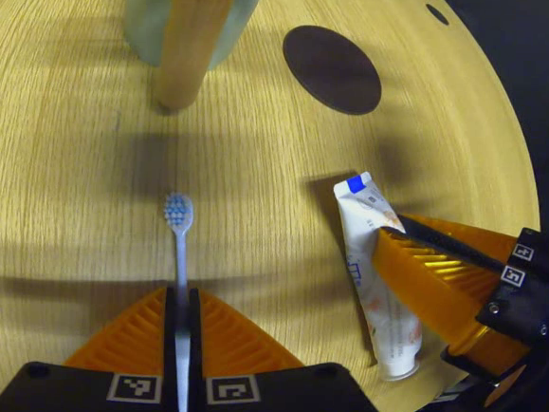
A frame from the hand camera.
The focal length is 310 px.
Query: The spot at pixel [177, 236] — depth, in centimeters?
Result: 16.0cm.
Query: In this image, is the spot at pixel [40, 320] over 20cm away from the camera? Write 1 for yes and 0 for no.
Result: 0
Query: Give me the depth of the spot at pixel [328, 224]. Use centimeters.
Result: The camera is 20.7cm from the spot at pixel [328, 224].
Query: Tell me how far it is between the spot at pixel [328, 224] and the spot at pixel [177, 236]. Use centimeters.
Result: About 10.2cm.
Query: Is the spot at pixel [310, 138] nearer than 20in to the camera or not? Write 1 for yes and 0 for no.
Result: 1
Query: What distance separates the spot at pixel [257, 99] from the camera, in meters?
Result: The depth is 0.202m.
